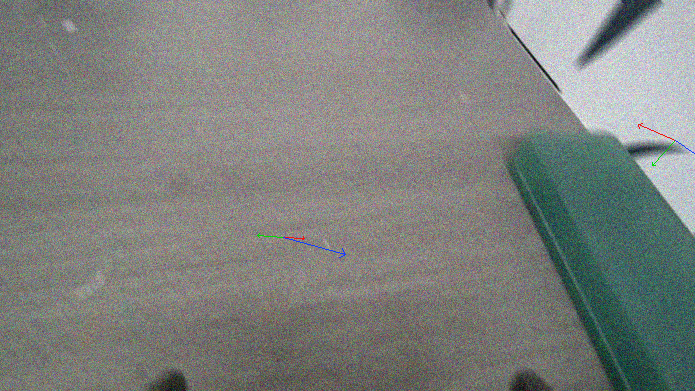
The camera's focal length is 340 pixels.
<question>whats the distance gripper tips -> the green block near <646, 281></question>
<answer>roughly 16.0cm</answer>
